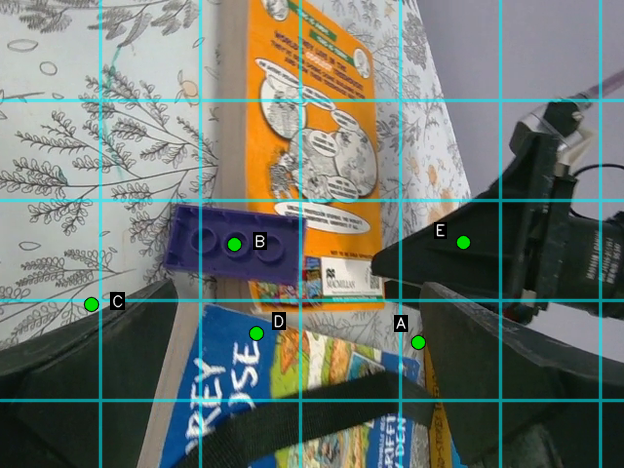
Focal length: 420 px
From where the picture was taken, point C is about 172 mm away.
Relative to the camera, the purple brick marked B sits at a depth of 196 mm.
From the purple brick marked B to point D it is 44 mm.
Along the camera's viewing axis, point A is 371 mm out.
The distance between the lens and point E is 242 mm.
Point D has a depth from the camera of 199 mm.
